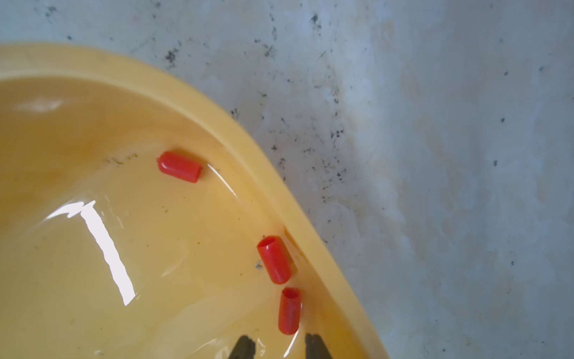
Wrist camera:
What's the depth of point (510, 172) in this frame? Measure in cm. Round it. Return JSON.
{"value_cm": 15}

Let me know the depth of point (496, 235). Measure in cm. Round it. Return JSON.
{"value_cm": 16}

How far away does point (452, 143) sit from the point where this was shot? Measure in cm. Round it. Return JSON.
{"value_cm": 14}

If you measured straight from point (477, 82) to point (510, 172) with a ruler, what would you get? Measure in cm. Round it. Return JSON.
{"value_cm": 6}

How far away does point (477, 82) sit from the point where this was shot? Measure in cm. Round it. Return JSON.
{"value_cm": 14}

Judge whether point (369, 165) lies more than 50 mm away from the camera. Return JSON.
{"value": true}

